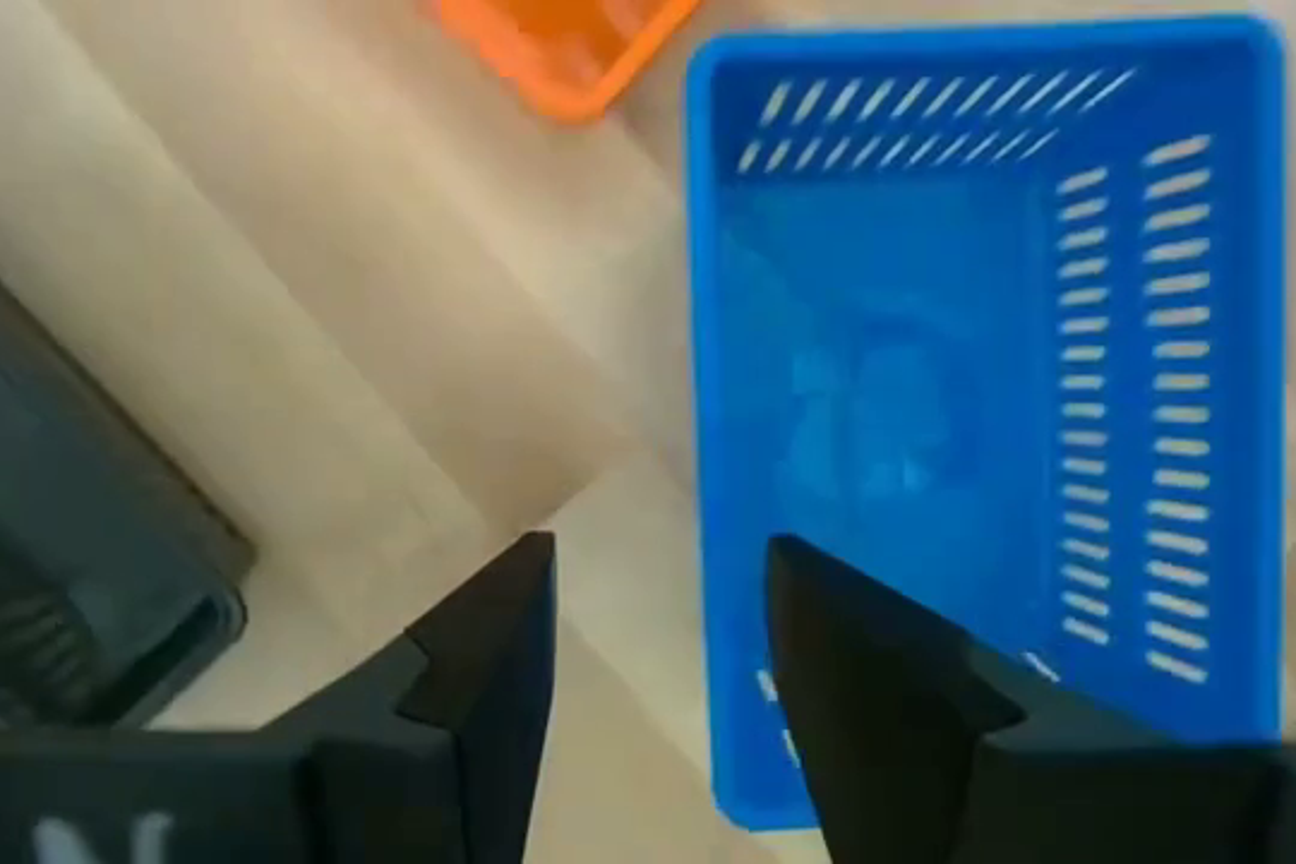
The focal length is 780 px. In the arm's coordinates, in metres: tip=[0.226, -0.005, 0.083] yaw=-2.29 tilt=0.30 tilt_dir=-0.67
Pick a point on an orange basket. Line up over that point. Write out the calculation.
Orange basket: pixel (572, 46)
Spot straight below the gripper: (639, 482)
Offset right in the picture ≈ -0.018 m
Offset up in the picture ≈ 0.110 m
Picture right, in the arm's axes = (cos(yaw), sin(yaw)) = (cos(-2.29), sin(-2.29)) = (-0.659, -0.752)
Picture up, in the arm's axes = (-sin(yaw), cos(yaw)) = (0.752, -0.659)
Move = offset right × picture right + offset up × picture up = -0.018 × (-0.659, -0.752) + 0.110 × (0.752, -0.659) = (0.095, -0.059) m
Goal = tip + move = (0.226, -0.005) + (0.095, -0.059) = (0.321, -0.064) m
Length of the move = √(0.095² + (-0.059)²) = 0.112 m
Lined up before moving (within 0.02 m)? 0.112 ≥ 0.02, so no
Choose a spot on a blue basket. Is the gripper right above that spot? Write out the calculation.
Blue basket: pixel (987, 193)
Spot straight below the gripper: (639, 482)
Offset right in the picture ≈ 0.089 m
Offset up in the picture ≈ 0.075 m
Picture right, in the arm's axes = (cos(yaw), sin(yaw)) = (cos(-2.29), sin(-2.29)) = (-0.659, -0.752)
Picture up, in the arm's axes = (-sin(yaw), cos(yaw)) = (0.752, -0.659)
Move = offset right × picture right + offset up × picture up = 0.089 × (-0.659, -0.752) + 0.075 × (0.752, -0.659) = (-0.002, -0.116) m
Goal = tip + move = (0.226, -0.005) + (-0.002, -0.116) = (0.224, -0.121) m
Length of the move = √((-0.002)² + (-0.116)²) = 0.116 m
Lined up (within 0.02 m)? 0.116 ≥ 0.02, so no
